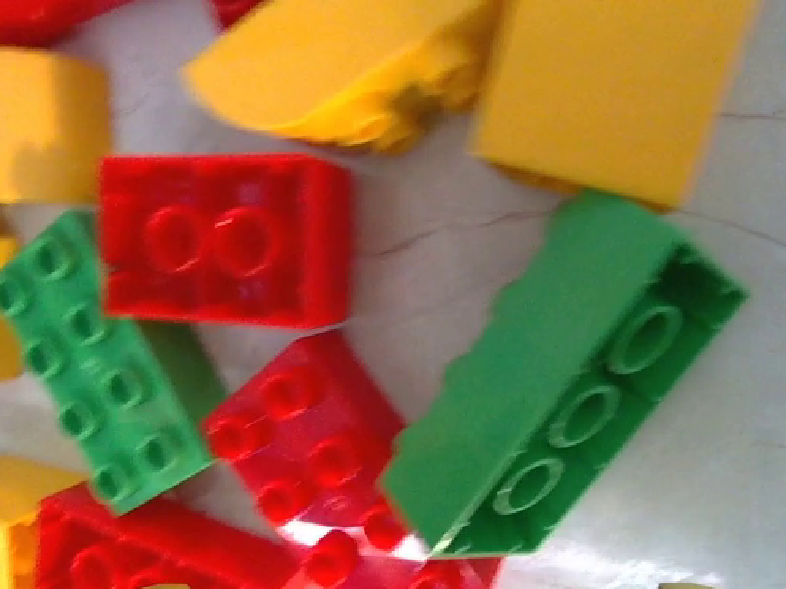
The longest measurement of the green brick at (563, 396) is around 6.3 centimeters.
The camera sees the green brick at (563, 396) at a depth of 9.9 centimeters.
